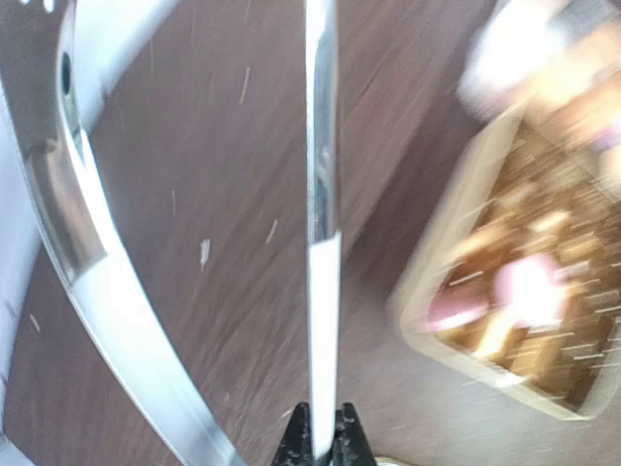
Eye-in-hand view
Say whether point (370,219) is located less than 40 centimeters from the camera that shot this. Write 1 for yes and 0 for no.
1

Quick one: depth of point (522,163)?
26.0 centimeters

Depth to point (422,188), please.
27.3 centimeters

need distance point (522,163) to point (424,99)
10.6 centimeters

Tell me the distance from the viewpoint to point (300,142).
28.2 centimeters

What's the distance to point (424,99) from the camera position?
28.1 centimeters

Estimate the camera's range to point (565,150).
25.9 centimeters

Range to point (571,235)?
24.7 centimeters

